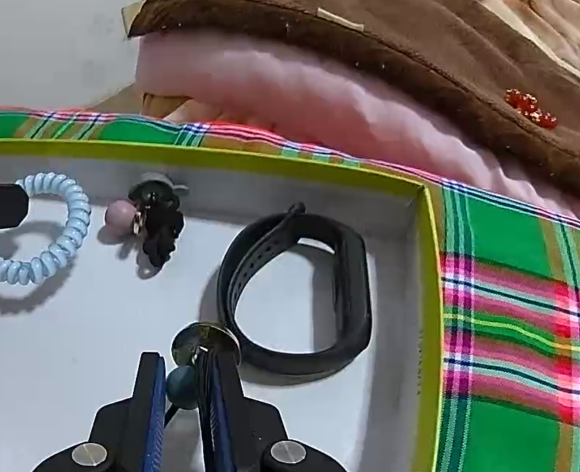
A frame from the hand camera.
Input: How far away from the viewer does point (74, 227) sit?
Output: 160 millimeters
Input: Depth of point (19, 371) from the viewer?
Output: 138 millimeters
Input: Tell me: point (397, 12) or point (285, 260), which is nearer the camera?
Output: point (285, 260)
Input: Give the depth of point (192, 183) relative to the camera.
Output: 185 millimeters
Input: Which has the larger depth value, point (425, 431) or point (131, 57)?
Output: point (131, 57)
